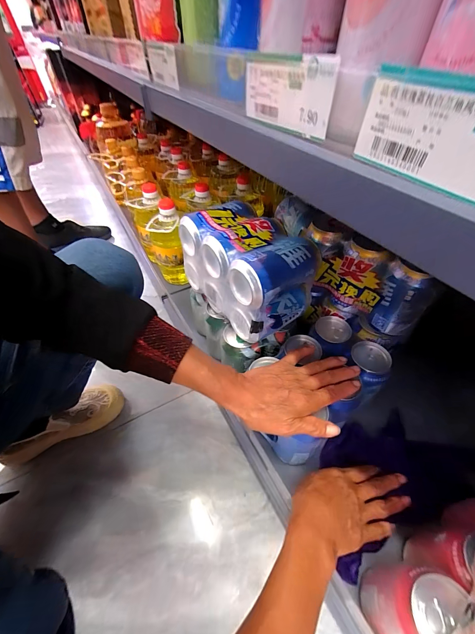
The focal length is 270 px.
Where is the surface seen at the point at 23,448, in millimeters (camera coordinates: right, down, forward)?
(-400, 246, 493)

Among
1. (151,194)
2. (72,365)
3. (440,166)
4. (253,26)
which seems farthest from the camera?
(151,194)

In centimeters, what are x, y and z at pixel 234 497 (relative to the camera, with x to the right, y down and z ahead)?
(-0.6, 32.3, 47.3)

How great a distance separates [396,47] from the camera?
0.144 meters

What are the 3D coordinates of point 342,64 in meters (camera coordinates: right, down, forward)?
(0.057, -0.137, 0.151)

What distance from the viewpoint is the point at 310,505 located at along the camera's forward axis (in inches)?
11.09

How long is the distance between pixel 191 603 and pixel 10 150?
0.863 metres

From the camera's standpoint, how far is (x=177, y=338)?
306 mm

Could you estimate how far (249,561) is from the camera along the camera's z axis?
40.9 cm

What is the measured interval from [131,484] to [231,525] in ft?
0.640

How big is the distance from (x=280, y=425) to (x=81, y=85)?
175.9 centimetres

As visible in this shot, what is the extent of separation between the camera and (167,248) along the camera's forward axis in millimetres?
576

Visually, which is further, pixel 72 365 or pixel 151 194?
pixel 151 194

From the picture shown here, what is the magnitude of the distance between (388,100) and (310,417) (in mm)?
273

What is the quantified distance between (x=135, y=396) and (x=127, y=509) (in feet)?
0.714

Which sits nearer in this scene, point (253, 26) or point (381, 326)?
point (253, 26)

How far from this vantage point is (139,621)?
0.372 metres

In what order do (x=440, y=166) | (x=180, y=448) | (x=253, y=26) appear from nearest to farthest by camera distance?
(x=440, y=166) → (x=253, y=26) → (x=180, y=448)

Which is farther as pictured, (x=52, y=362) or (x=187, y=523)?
(x=187, y=523)

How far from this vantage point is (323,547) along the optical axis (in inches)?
9.87

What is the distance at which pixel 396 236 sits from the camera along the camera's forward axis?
14.0 cm

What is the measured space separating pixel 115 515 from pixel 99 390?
0.234m

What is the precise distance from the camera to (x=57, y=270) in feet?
0.863
